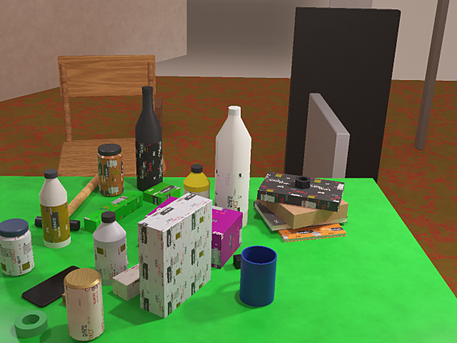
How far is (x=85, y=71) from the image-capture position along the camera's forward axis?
2.55 meters

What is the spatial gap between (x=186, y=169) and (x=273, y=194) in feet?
6.98

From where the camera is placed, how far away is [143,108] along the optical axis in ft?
5.27

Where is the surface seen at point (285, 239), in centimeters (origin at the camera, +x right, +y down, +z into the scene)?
(14.0, 16.9, 143.4)

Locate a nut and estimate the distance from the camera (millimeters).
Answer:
[302,182], 1495 millimeters

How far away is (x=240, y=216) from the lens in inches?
54.05

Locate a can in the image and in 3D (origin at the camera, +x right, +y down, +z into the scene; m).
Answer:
(84,304), at (-0.258, 0.238, 1.039)

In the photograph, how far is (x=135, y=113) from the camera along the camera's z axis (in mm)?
4608

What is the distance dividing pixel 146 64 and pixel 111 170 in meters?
1.09

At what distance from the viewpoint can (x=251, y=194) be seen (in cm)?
168.9

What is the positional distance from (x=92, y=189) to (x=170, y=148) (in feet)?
7.44

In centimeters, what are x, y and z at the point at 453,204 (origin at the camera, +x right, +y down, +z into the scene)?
(125.3, 18.1, 323.4)

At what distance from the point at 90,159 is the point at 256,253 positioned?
4.655ft

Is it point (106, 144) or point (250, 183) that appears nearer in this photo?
point (106, 144)

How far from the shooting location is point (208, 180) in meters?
1.51

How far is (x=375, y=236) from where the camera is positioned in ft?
4.85

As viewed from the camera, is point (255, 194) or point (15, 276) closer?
point (15, 276)

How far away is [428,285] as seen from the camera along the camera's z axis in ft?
4.19

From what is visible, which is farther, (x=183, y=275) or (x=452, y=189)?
(x=452, y=189)
